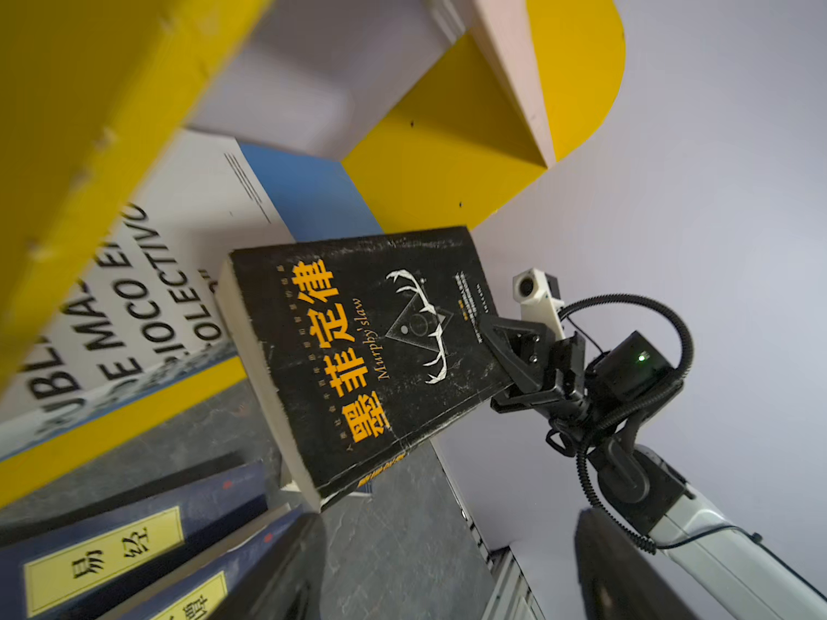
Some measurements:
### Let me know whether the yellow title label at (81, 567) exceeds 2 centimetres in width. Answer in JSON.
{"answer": true}

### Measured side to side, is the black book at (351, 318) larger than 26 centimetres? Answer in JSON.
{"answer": false}

